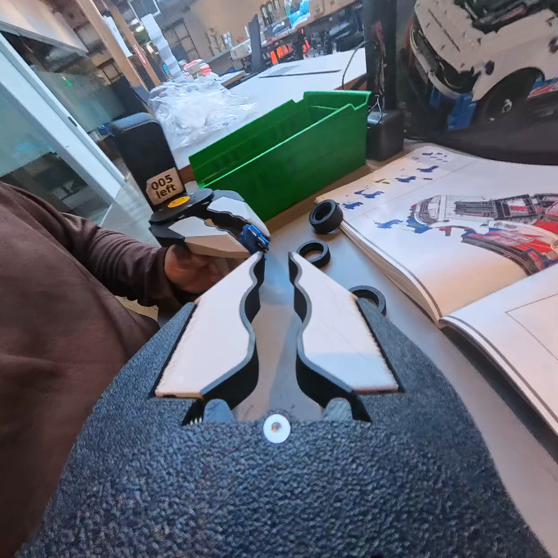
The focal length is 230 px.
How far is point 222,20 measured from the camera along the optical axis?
15.479 feet

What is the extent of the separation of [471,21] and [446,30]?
34 millimetres

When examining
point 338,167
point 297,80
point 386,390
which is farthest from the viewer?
point 297,80

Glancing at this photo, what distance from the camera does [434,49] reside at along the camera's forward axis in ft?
1.007

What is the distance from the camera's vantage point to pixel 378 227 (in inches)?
10.96

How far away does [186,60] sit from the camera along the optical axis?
15.858ft

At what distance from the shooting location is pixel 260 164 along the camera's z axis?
1.104 feet

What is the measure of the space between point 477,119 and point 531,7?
3.94 inches

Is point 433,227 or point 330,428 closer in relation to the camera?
point 330,428

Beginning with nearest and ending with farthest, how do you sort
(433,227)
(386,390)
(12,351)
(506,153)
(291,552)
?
(291,552) < (386,390) < (12,351) < (433,227) < (506,153)

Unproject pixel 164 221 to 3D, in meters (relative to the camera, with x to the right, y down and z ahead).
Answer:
(-0.114, -0.057, 0.233)

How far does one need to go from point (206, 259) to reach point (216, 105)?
1.968 ft

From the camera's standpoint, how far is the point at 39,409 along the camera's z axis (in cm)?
17.9

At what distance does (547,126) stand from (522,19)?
0.101 meters

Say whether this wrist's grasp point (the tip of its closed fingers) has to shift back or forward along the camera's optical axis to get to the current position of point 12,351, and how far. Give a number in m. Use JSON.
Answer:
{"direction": "forward", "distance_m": 0.032}

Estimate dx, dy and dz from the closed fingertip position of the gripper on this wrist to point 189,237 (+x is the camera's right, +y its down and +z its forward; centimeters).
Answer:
(-7.4, -2.1, 4.3)

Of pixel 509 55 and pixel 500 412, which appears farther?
pixel 509 55

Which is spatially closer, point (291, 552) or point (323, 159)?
point (291, 552)

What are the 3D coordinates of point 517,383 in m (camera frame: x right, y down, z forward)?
(0.139, 0.061, 0.136)

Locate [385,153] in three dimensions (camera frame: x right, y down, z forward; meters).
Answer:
(0.176, -0.208, 0.387)

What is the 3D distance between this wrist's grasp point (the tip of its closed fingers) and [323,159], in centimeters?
28.9

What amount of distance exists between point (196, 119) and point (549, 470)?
0.842 m

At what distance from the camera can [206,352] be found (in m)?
0.074

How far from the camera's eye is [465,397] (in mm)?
163

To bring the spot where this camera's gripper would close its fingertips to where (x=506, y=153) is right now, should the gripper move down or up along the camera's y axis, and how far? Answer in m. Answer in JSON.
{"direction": "up", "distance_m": 0.139}

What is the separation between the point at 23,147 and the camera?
3137mm

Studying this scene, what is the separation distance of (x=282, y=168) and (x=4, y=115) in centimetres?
474.1
